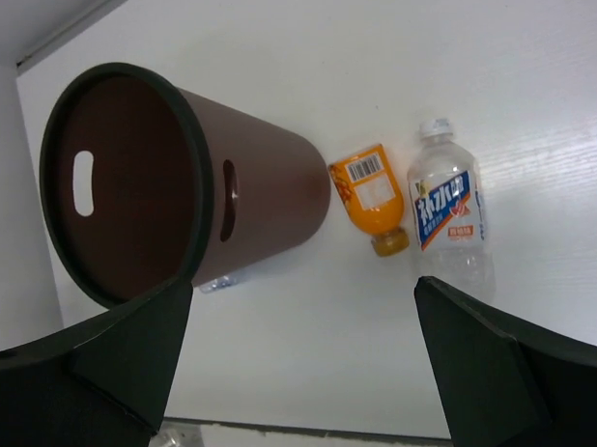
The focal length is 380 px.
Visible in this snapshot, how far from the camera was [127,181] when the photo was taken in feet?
1.303

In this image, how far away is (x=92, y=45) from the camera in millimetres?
675

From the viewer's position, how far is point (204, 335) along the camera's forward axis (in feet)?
1.968

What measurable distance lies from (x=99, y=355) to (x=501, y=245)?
396mm

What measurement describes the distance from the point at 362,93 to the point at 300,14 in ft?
0.440

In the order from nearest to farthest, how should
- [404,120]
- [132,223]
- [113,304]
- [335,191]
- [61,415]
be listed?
1. [61,415]
2. [113,304]
3. [132,223]
4. [404,120]
5. [335,191]

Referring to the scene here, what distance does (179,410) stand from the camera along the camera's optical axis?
0.642 meters

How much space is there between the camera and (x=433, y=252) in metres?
0.360

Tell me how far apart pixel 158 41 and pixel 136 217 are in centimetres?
35.0

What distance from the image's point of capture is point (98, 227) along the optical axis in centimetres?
36.9

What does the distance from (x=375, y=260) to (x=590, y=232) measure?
21.6cm

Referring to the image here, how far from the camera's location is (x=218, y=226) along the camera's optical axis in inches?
10.65

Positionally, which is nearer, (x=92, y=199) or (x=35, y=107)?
(x=92, y=199)

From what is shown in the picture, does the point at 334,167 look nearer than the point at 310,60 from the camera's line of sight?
Yes

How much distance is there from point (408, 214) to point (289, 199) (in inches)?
5.78

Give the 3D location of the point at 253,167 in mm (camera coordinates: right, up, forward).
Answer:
(-37, 46, 313)

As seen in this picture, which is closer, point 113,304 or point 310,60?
point 113,304

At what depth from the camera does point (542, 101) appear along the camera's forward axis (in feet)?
1.182

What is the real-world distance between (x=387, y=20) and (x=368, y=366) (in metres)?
0.411

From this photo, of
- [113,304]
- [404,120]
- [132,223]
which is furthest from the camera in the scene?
[404,120]

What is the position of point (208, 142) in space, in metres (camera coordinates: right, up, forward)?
(-0.062, 0.056, 0.265)

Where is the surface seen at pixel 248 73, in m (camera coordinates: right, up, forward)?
(-0.068, 0.204, 0.521)

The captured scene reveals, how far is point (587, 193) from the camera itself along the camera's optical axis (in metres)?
0.348
